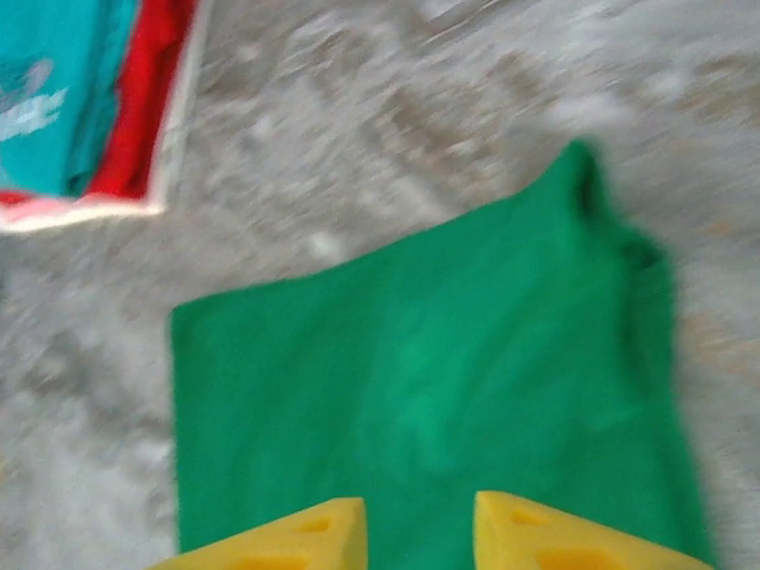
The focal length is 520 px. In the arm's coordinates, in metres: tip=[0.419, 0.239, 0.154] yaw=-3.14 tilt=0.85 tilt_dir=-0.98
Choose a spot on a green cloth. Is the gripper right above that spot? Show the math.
Green cloth: at (489, 351)
Going straight down, the gripper lands at: (598, 477)
Gap right in the image ~ -0.039 m
Gap up in the image ~ 0.052 m
Image right, in the arm's axes = (cos(yaw), sin(yaw)) = (cos(-3.14), sin(-3.14)) = (-1.000, -0.002)
Image up, in the arm's axes = (-sin(yaw), cos(yaw)) = (0.002, -1.000)
Move = gap right * image right + gap up * image up = -0.039 * (-1.000, -0.002) + 0.052 * (0.002, -1.000) = (0.039, -0.052) m
New position = tip + move = (0.419, 0.239) + (0.039, -0.052) = (0.458, 0.187) m
Distance to move = sqrt(0.039**2 + (-0.052)**2) = 0.065 m
Lined up (within 0.02 m)? 0.065 >= 0.02, so no
